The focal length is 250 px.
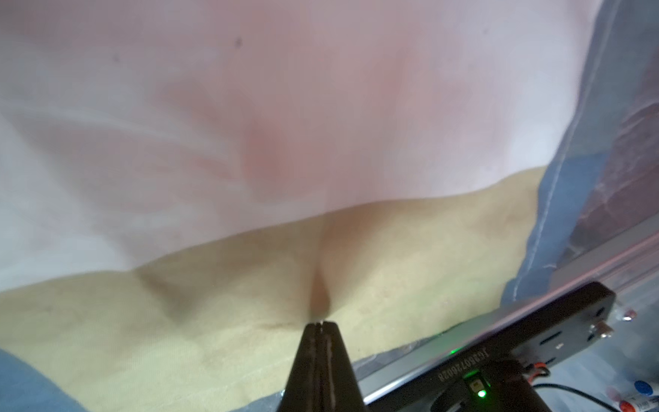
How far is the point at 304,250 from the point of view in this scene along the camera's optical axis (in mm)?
88

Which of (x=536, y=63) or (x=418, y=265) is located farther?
(x=418, y=265)

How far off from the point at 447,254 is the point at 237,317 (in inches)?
3.50

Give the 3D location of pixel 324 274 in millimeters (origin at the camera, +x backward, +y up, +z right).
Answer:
(-97, -24, -2)

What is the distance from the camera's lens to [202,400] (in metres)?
0.114

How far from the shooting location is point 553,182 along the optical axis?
0.105m

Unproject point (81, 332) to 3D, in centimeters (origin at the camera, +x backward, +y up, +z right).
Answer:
(-7.5, -3.6, -7.6)

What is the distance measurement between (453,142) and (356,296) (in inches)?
2.64

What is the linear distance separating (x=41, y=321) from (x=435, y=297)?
14.7cm

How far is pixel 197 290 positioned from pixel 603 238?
214 mm

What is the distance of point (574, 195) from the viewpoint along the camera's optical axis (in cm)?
11.7

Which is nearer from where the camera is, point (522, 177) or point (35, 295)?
point (35, 295)

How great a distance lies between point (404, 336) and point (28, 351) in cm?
14.8

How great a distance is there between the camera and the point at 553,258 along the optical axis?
0.146m

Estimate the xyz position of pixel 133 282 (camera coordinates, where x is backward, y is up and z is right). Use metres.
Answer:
(-0.073, -0.021, -0.058)

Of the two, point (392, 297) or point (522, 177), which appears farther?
point (392, 297)

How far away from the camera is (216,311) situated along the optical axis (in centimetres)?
8.9

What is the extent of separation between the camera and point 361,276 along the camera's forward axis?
0.103 m

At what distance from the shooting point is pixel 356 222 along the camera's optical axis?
0.290 feet

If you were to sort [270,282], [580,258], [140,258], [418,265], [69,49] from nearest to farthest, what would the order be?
[69,49], [140,258], [270,282], [418,265], [580,258]

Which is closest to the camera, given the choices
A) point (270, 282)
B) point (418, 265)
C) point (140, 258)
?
point (140, 258)

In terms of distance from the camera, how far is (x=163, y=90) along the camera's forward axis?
52 millimetres

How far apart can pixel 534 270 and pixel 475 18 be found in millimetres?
137
